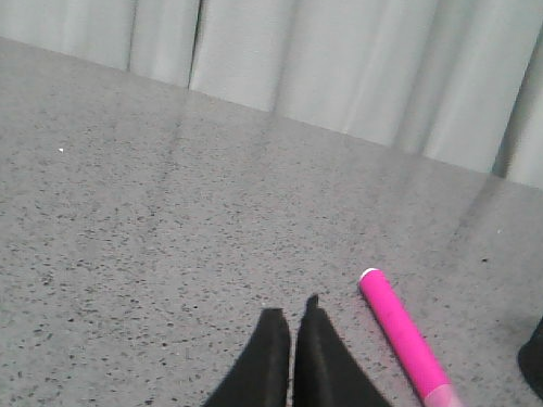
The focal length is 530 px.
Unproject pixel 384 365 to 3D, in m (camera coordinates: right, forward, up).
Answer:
(0.057, 0.267, -0.081)

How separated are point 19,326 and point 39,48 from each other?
1.581ft

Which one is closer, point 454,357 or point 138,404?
point 138,404

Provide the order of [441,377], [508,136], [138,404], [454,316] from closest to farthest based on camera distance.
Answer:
1. [138,404]
2. [441,377]
3. [454,316]
4. [508,136]

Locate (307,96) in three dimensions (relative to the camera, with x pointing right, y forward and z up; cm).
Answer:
(4.6, 66.6, 13.5)

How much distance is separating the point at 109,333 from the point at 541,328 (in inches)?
9.01

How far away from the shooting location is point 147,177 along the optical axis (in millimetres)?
388

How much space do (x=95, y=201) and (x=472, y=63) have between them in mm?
476

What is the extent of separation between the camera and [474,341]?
12.20 inches

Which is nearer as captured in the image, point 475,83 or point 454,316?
point 454,316

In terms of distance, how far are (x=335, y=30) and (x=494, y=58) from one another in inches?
7.50

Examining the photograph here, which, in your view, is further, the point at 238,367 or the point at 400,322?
the point at 400,322

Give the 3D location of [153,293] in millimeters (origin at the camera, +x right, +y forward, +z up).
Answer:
(-58, 269, -44)

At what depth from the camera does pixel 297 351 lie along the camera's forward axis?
0.324 ft

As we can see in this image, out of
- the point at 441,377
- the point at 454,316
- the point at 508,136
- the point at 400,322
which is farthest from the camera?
the point at 508,136

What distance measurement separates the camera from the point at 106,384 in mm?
211

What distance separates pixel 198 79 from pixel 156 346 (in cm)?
45.7

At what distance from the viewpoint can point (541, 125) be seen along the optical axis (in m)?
0.66

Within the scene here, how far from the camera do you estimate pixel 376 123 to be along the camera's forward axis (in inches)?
25.80

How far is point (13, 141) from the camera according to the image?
383mm

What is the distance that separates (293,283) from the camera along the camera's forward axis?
1.023 ft

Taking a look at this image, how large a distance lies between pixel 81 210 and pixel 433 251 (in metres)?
0.25

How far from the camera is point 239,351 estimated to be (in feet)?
0.81
